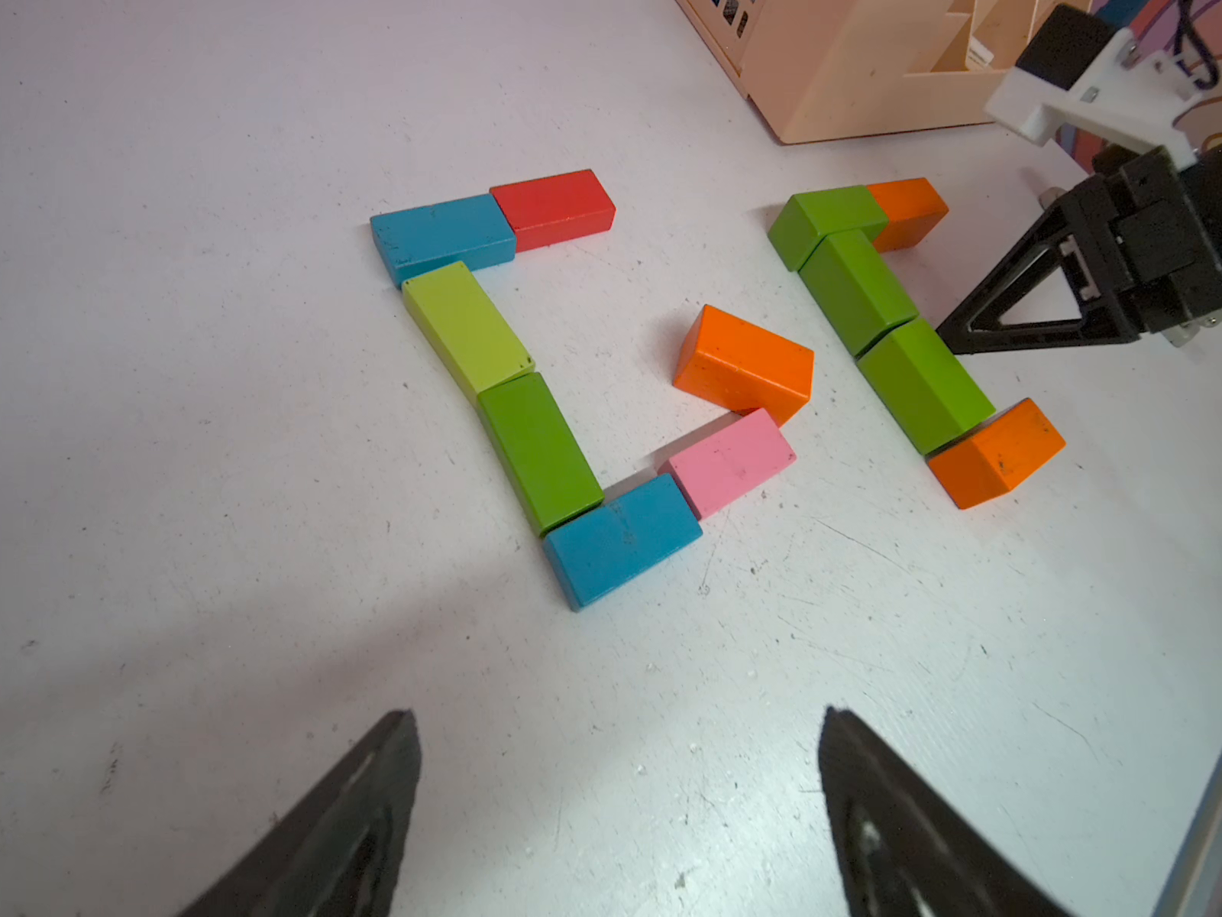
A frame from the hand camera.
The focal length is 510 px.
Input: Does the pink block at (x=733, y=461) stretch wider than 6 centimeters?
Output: No.
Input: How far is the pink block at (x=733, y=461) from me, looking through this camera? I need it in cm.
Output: 23.0
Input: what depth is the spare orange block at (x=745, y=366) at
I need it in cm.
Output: 23.6
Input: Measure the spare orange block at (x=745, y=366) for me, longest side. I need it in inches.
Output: 2.5
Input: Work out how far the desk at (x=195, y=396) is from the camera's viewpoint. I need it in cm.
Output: 19.6
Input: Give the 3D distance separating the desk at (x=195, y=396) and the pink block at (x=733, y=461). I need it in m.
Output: 0.218
